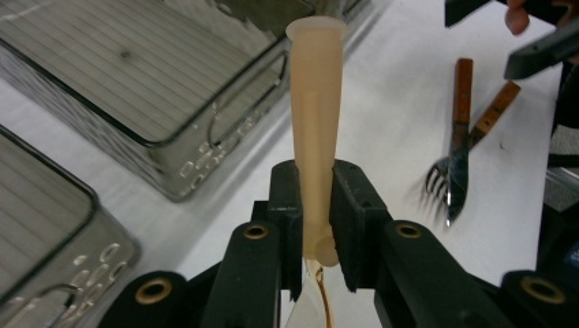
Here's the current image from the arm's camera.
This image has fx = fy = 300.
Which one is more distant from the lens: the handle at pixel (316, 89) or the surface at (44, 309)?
surface at (44, 309)
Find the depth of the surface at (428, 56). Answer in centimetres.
33.1
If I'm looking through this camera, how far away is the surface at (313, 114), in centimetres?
9.3
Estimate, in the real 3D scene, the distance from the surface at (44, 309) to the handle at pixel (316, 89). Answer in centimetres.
14.2
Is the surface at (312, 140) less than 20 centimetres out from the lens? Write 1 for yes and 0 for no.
1
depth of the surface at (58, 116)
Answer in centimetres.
20.6
